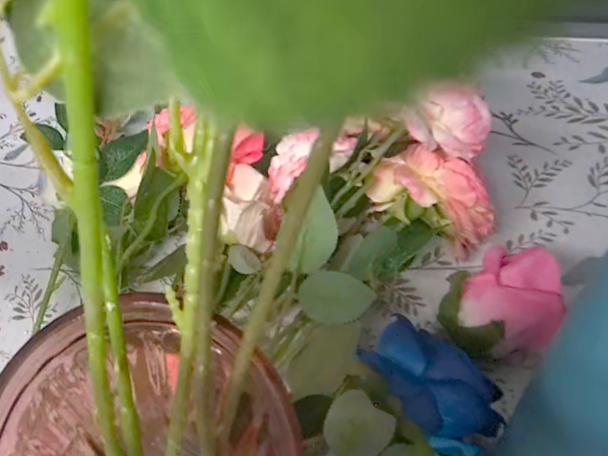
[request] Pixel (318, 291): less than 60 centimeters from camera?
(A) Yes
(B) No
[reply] (A)
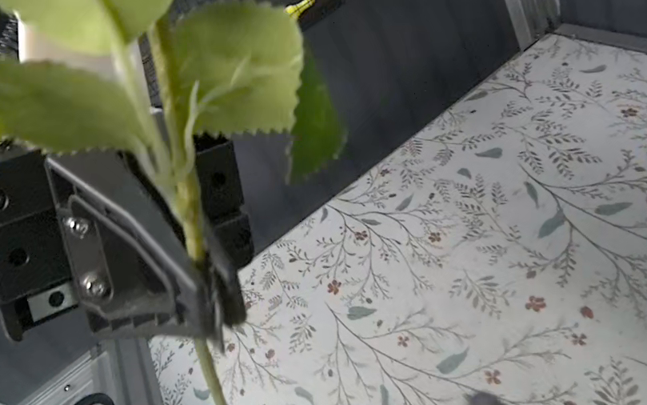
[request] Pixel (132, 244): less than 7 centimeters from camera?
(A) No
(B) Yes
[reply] (A)
